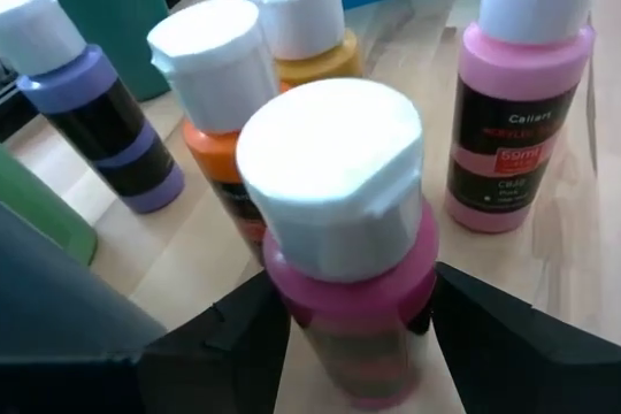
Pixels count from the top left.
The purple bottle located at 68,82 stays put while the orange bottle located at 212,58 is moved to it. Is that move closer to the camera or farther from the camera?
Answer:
Farther
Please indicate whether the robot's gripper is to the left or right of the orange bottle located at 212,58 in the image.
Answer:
Right
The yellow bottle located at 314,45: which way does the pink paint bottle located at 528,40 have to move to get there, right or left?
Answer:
Left
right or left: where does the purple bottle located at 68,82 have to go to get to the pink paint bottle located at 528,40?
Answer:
Right
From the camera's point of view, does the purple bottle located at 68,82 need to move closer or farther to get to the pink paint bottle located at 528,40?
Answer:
Closer
